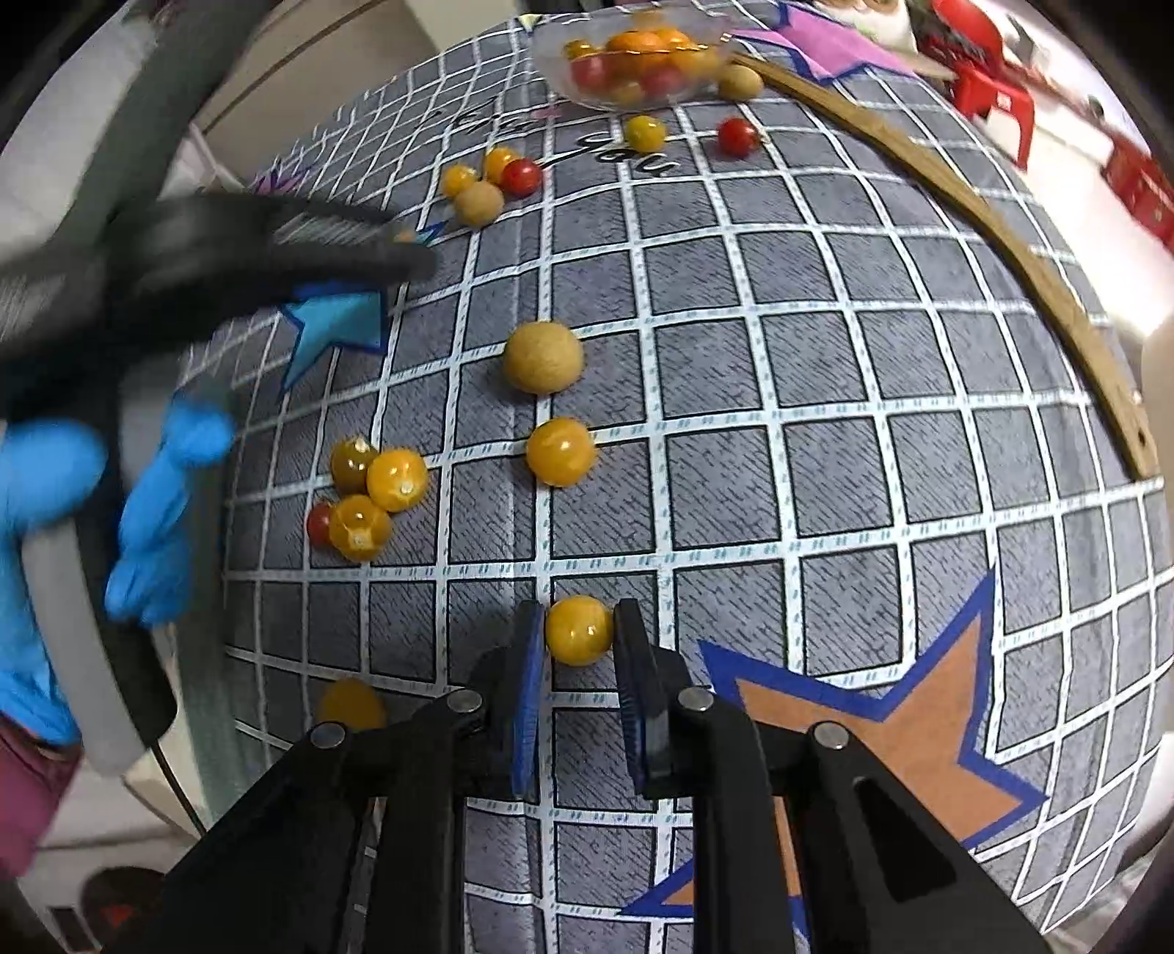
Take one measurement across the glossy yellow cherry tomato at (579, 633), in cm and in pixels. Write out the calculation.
True size ≈ 2.0 cm
Edges: (579, 594), (579, 667)
Apparent size = 667 − 594 = 73 px
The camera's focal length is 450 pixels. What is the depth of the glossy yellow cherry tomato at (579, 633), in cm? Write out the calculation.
Depth = focal length × true size / apparent size = 450 × 2.0 / 73 = 12.3 cm
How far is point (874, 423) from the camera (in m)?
0.127
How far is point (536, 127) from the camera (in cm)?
21.3
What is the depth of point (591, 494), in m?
0.148
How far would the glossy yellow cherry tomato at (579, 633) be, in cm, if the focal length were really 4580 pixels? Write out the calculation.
Depth = focal length × true size / apparent size = 4580 × 2.0 / 73 = 125.5 cm
